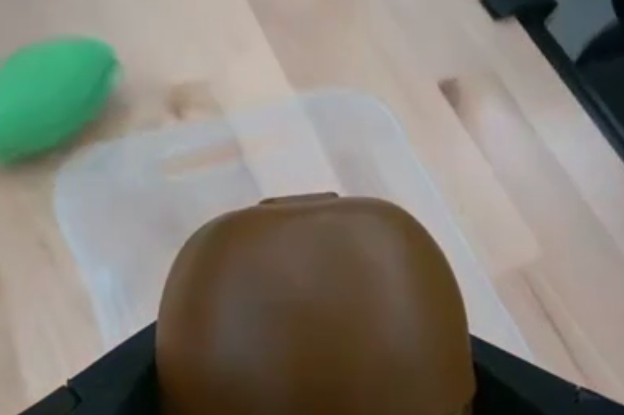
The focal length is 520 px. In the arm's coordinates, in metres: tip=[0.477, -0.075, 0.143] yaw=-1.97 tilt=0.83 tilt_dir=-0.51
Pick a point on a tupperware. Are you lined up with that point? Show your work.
Tupperware: pixel (278, 157)
Going straight down, the gripper lands at: (313, 350)
Error right in the picture ≈ 0.012 m (measured in the arm's xy plane; from this camera angle, the point appears left of the landing spot)
Error up in the picture ≈ 0.153 m
Picture right, in the arm's axes = (cos(yaw), sin(yaw)) = (cos(-1.97), sin(-1.97)) = (-0.389, -0.921)
Picture up, in the arm's axes = (-sin(yaw), cos(yaw)) = (0.921, -0.389)
Move = error right · picture right + error up · picture up = 0.012 · (-0.389, -0.921) + 0.153 · (0.921, -0.389) = (0.136, -0.071) m
New position = tip + move = (0.477, -0.075) + (0.136, -0.071) = (0.613, -0.146) m
Distance to move = √(0.136² + (-0.071)²) = 0.153 m
Lined up (within 0.02 m)? 0.153 ≥ 0.02, so no
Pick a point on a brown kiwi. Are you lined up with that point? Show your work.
Brown kiwi: pixel (307, 319)
Going straight down, the gripper lands at: (313, 350)
Error right in the picture ≈ -0.009 m
Error up in the picture ≈ -0.009 m (measured in the arm's xy plane; from this camera angle, the point appears above the landing spot)
Picture right, in the arm's axes = (cos(yaw), sin(yaw)) = (cos(-1.97), sin(-1.97)) = (-0.389, -0.921)
Picture up, in the arm's axes = (-sin(yaw), cos(yaw)) = (0.921, -0.389)
Move = error right · picture right + error up · picture up = -0.009 · (-0.389, -0.921) + (-0.009) · (0.921, -0.389) = (-0.005, 0.012) m
New position = tip + move = (0.477, -0.075) + (-0.005, 0.012) = (0.472, -0.063) m
Distance to move = √((-0.005)² + 0.012²) = 0.013 m
Lined up (within 0.02 m)? 0.013 < 0.02, so yes
